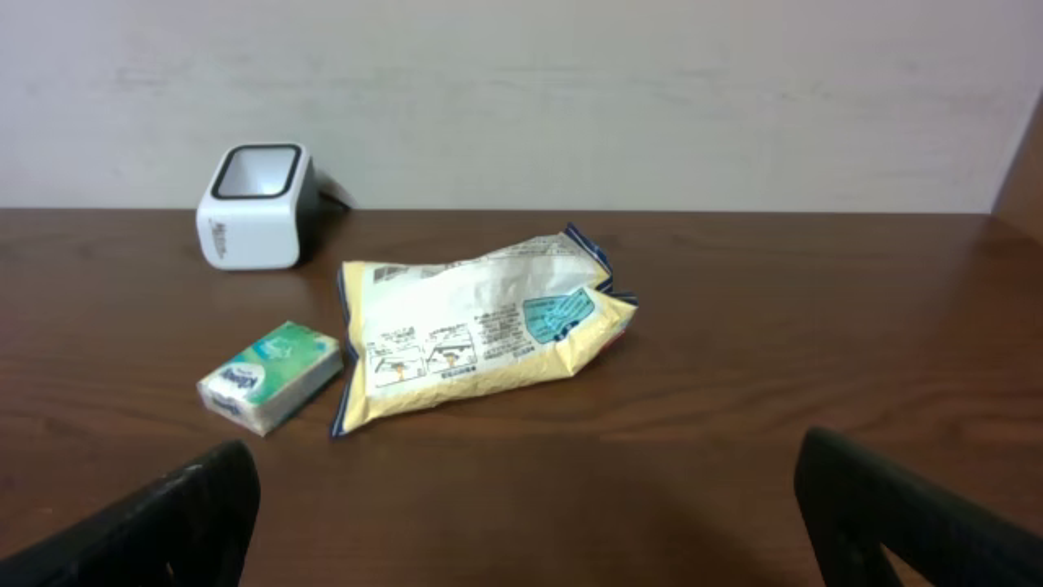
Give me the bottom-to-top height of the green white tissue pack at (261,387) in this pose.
~3.0 cm
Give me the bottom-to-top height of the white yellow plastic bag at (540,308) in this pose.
~7.4 cm
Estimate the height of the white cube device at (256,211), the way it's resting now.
~8.5 cm
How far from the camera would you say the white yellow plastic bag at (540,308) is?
~34.8 cm
